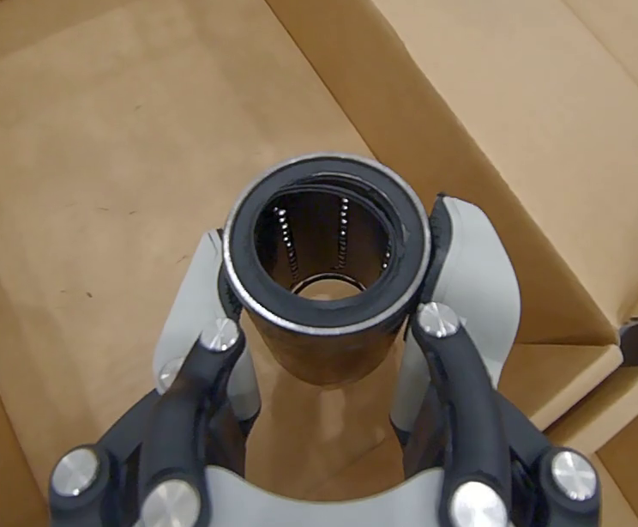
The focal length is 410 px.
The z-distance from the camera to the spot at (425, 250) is 4.0in.
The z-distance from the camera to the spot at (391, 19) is 6.0in.
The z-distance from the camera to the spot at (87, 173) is 8.0in.
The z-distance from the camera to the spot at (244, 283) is 4.0in.
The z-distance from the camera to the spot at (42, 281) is 7.6in.
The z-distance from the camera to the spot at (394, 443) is 7.0in.
